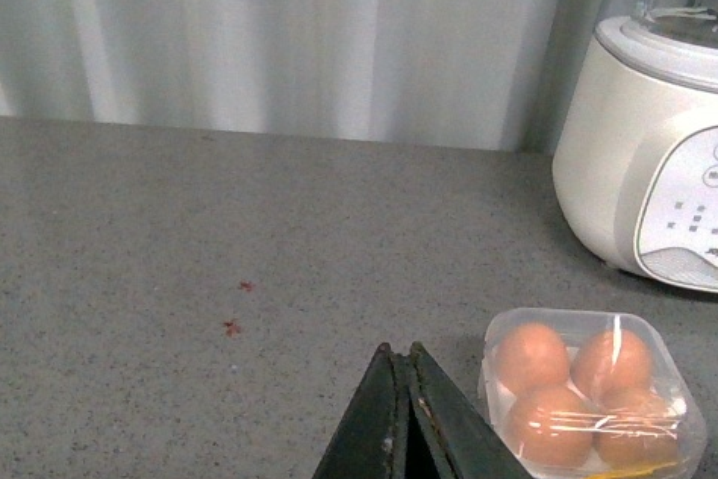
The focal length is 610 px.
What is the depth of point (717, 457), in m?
0.348
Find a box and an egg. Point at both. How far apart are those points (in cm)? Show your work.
Box: pixel (596, 406), depth ≈ 30.9 cm
Egg: pixel (530, 356), depth ≈ 33.5 cm
Offset in the image plane ≈ 3.3 cm
Depth offset = 33.5 - 30.9 = 2.6 cm
Total distance = √(offset in the image plane² + depth offset²) = √(3.3² + 2.6²) = 4.2 cm
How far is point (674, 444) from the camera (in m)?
0.282
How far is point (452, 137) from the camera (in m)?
0.700
